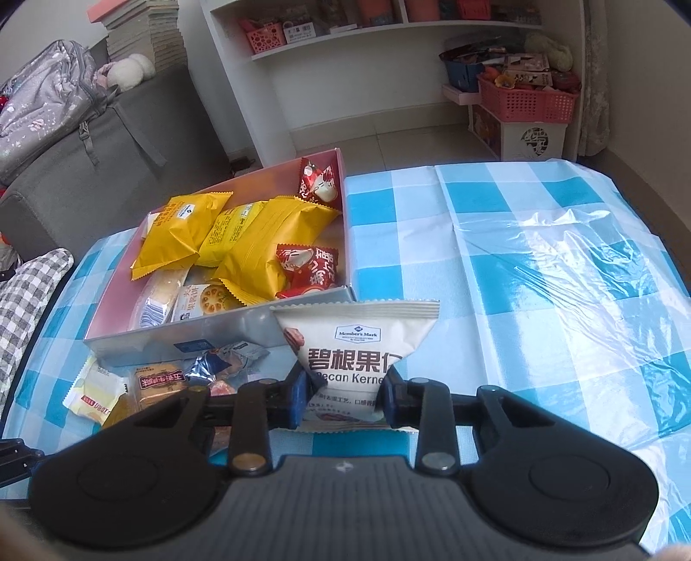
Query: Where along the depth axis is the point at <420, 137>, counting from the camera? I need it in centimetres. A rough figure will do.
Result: 106 cm, roughly.
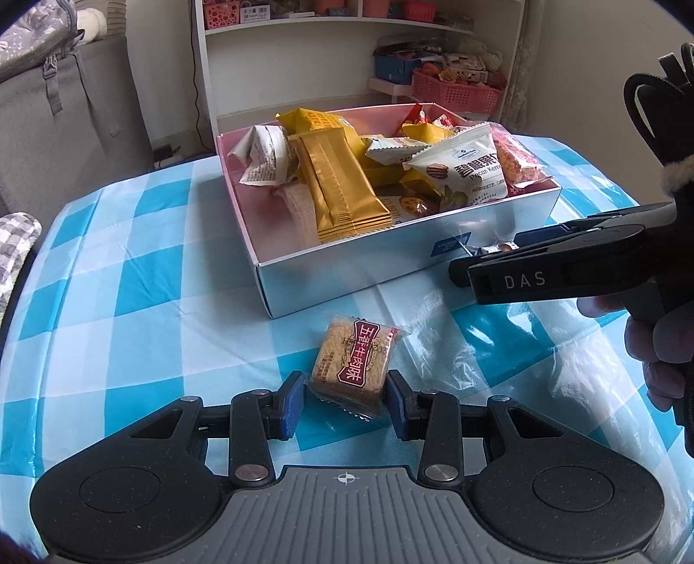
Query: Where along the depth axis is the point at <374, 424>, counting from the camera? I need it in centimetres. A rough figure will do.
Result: 15 cm, roughly.
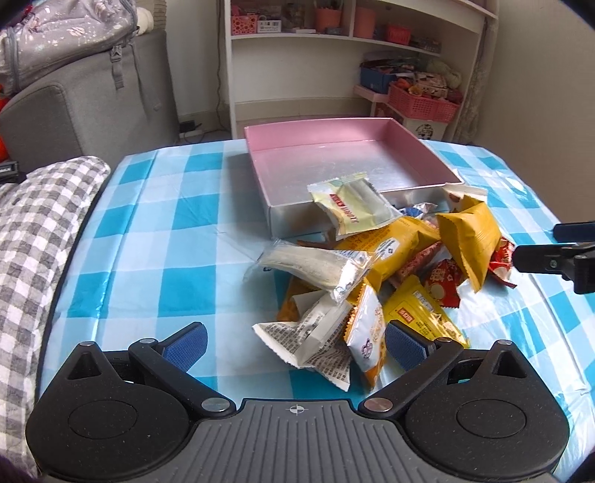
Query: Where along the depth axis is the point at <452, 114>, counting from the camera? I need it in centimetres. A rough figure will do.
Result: 96 cm, roughly.
